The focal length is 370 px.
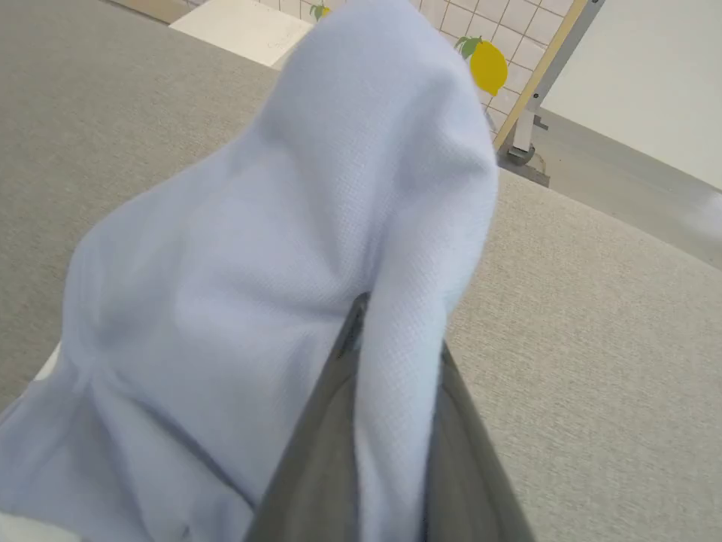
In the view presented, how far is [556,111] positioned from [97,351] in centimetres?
103.5

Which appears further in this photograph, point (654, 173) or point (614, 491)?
point (654, 173)

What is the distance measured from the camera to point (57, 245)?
9.06 inches

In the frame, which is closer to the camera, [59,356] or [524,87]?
[59,356]

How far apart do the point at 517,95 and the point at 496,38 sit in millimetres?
118

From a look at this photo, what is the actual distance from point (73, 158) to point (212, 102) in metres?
0.113

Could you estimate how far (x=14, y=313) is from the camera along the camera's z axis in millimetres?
208

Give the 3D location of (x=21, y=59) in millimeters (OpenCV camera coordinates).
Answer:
(-284, -176, 307)

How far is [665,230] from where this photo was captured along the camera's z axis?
87.8cm

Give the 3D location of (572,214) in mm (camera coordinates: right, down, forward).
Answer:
(200, -53, 340)

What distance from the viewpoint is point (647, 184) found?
94.4 centimetres

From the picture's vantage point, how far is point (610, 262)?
1.016 ft

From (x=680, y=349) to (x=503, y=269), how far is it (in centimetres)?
15.4

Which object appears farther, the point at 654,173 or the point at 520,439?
the point at 654,173

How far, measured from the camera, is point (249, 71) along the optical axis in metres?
0.356

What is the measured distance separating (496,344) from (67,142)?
0.333 m

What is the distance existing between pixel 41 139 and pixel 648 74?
1.021 meters

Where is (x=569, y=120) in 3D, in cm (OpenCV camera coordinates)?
(52.2, -37.4, 89.6)

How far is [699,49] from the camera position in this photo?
67.4 cm

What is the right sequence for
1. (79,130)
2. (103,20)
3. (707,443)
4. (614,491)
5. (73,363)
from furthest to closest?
(103,20) → (79,130) → (707,443) → (614,491) → (73,363)

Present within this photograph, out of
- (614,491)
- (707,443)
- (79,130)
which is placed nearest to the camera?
(614,491)

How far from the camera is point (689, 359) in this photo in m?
0.272

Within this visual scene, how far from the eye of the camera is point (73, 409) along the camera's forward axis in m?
0.166
